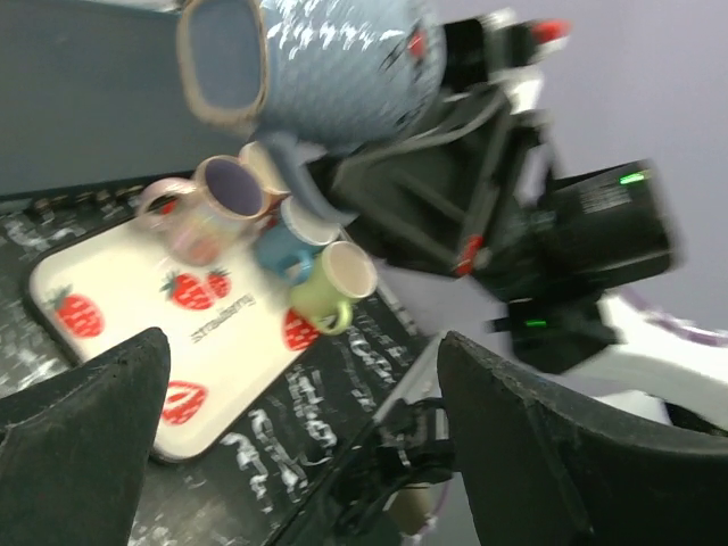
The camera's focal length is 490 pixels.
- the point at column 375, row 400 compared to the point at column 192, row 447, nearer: The point at column 192, row 447.
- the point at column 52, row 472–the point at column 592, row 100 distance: 704 millimeters.
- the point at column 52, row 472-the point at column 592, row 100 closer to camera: The point at column 52, row 472.
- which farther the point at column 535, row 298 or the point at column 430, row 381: The point at column 430, row 381.
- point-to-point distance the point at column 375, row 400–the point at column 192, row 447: 291 millimeters.
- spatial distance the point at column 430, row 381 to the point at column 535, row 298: 494 millimeters.
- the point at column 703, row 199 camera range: 633 millimeters.
